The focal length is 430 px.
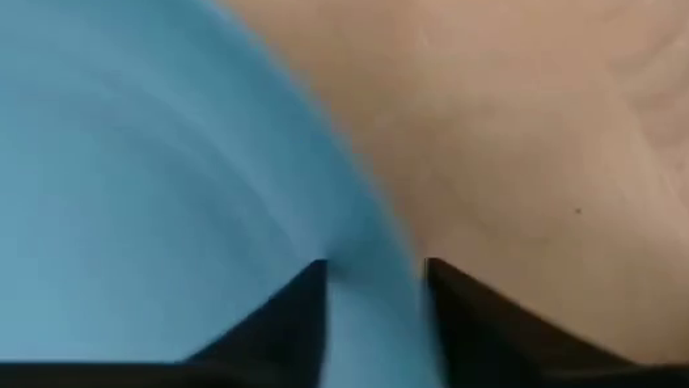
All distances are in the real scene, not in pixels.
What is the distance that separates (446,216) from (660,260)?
2.45 inches

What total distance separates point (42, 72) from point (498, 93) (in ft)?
0.381

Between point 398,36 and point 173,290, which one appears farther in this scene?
point 173,290

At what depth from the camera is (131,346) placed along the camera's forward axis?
5.23 inches

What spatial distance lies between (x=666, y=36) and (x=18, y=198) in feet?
0.570

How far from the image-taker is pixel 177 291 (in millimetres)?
127

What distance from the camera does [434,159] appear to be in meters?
0.110

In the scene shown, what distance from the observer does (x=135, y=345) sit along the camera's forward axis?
0.436ft

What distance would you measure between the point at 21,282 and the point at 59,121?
5.6 centimetres

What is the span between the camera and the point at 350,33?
0.325ft

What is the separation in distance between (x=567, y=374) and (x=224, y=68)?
95mm

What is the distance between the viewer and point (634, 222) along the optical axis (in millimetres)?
115

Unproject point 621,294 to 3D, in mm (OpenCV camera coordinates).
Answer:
(80, 29, 123)

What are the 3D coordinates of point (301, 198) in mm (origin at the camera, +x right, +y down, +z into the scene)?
(-12, 1, 117)

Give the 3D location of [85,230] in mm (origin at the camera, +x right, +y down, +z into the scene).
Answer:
(-77, 11, 122)

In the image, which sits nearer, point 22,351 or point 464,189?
point 464,189

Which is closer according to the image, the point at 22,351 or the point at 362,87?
the point at 362,87

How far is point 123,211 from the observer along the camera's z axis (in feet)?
0.395

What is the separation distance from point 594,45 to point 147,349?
0.497ft

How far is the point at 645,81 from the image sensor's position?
102mm

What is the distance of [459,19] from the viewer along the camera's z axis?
0.321ft
